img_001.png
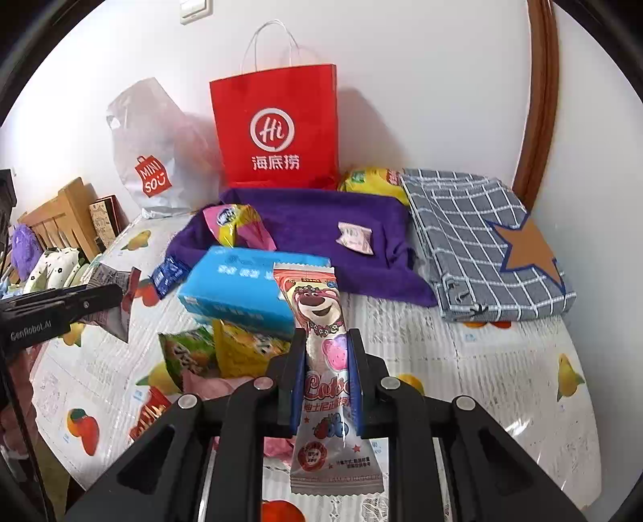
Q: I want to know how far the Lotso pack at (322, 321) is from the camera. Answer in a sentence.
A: Its depth is about 11.8 cm.
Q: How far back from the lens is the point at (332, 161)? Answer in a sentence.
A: The depth is 41.0 cm.
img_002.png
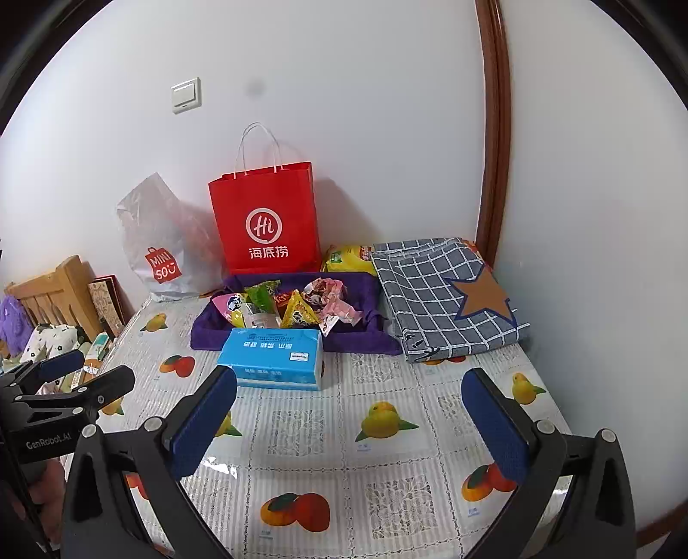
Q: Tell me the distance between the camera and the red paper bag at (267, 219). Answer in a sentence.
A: Its depth is about 54.0 cm.
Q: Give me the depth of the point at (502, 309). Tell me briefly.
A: Somewhere near 46.3 cm.
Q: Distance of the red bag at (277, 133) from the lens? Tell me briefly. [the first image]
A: Estimated at 38.3 cm.
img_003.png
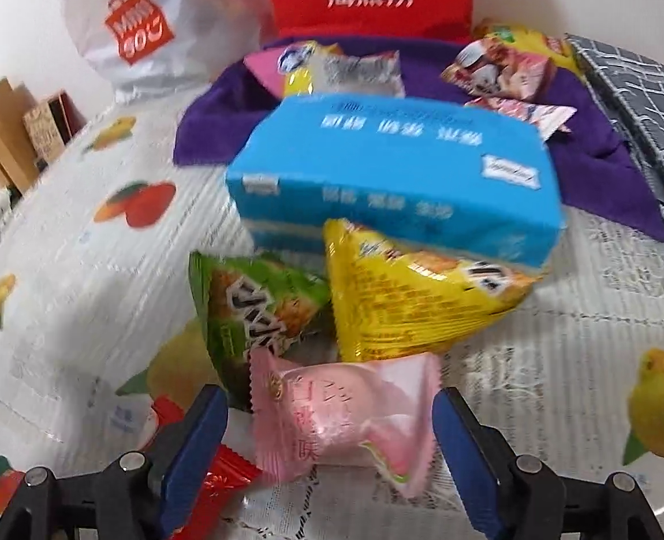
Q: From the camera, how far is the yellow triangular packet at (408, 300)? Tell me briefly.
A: Looks like 12.5 cm.
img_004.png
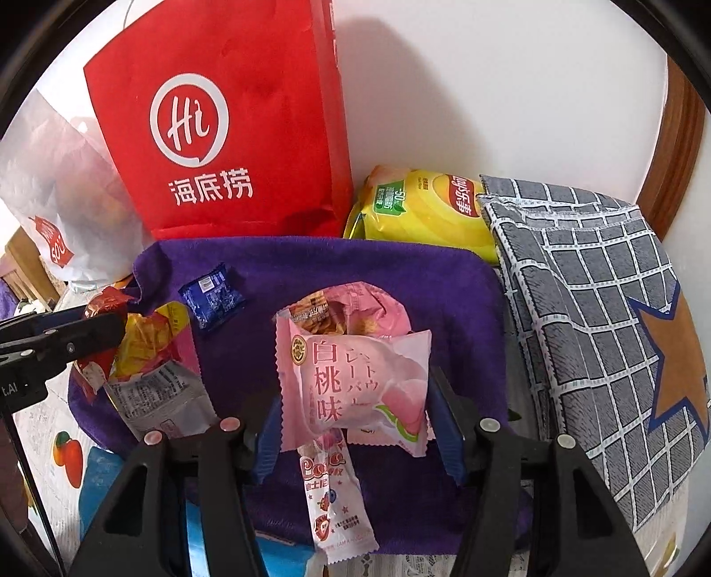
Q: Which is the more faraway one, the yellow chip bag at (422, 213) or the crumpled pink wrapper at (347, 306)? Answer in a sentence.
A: The more distant is the yellow chip bag.
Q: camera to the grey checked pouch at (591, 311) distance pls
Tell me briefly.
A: Estimated at 17.0 cm.
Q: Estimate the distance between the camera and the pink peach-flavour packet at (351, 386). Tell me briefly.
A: 9.8 cm.
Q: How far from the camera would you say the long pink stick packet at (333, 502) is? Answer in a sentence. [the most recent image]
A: That's 9.4 cm.
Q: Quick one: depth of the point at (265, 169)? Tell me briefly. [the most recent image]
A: 17.9 cm from the camera.
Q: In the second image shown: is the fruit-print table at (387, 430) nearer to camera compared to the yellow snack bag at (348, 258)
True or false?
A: True
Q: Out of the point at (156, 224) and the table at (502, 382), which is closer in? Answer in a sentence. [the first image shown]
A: The table at (502, 382) is closer to the camera.
